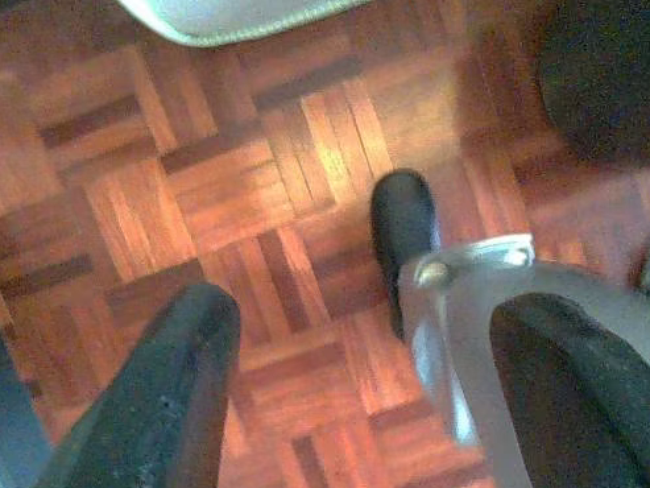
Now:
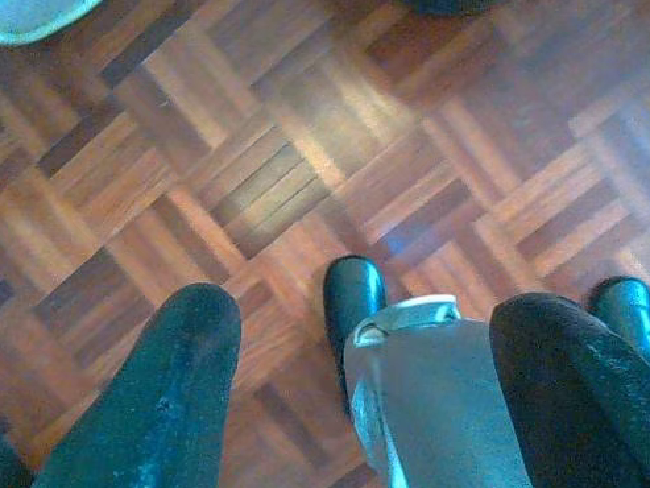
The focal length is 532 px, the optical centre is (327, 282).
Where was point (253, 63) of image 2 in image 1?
[408, 144]
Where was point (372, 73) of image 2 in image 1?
[515, 196]
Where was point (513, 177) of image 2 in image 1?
hidden
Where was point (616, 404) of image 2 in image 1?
on the gripper
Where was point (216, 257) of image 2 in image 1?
[301, 309]
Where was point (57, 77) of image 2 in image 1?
[211, 82]
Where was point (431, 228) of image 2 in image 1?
hidden
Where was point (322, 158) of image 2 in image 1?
hidden
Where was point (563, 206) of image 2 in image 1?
hidden
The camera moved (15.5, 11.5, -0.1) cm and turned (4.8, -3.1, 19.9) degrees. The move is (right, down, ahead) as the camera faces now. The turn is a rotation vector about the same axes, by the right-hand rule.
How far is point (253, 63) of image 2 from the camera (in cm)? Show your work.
Match in image 1: (408, 144)
Lens distortion: small
With the camera's turn undone = (408, 144) rotated by (-4.8, 3.1, -19.9) degrees = (391, 165)
Shift in x = 391 - 253 = 138 px
Pixels from centre = 391 - 327 = 64 px
Depth = (focal length × move right - pixels from centre × move ahead) / shift = (532 × 15.5 - 64 × (-0.1)) / 138 = (8246 - (-6.4)) / 138 = 8252.4 / 138 = 59.8 cm
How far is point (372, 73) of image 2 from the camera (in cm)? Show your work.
Match in image 1: (515, 196)
Lens distortion: small
With the camera's turn undone = (515, 196) rotated by (-4.8, 3.1, -19.9) degrees = (511, 175)
Shift in x = 511 - 372 = 139 px
Pixels from centre = 511 - 327 = 184 px
Depth = (focal length × move right - pixels from centre × move ahead) / shift = (532 × 15.5 - 184 × (-0.1)) / 139 = (8246 - (-18.4)) / 139 = 8264.4 / 139 = 59.5 cm
